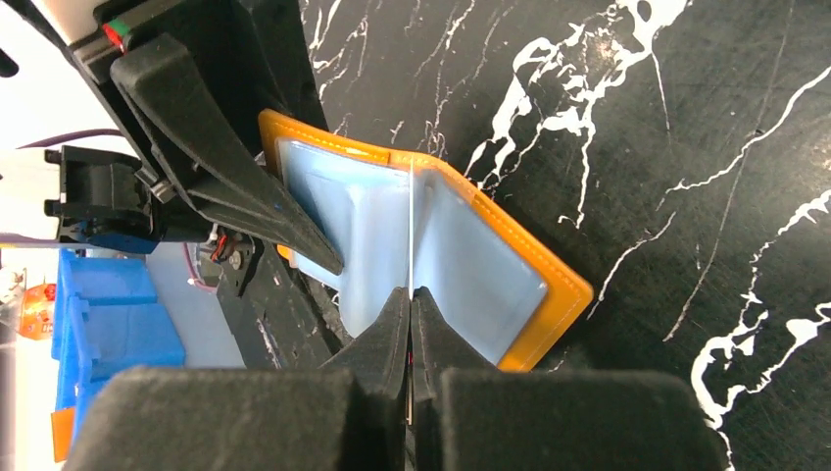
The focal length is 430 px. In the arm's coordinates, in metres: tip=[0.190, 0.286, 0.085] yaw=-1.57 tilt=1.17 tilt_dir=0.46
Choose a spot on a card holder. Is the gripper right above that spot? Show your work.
Card holder: pixel (512, 296)
Going straight down, the gripper lands at: (525, 290)
Offset right in the image ≈ 0.015 m, ignoring height (the point only appears left of the landing spot because of the viewpoint)
Offset up in the image ≈ -0.002 m
Image right, in the arm's axes = (cos(yaw), sin(yaw)) = (cos(-1.57), sin(-1.57)) = (0.001, -1.000)
Image up, in the arm's axes = (-sin(yaw), cos(yaw)) = (1.000, 0.001)
Move = offset right × image right + offset up × image up = 0.015 × (0.001, -1.000) + (-0.002) × (1.000, 0.001) = (-0.002, -0.015) m
Goal = tip + move = (0.190, 0.286) + (-0.002, -0.015) = (0.188, 0.271) m
Length of the move = √((-0.002)² + (-0.015)²) = 0.015 m
Lined up (within 0.02 m)? 0.015 < 0.02, so yes
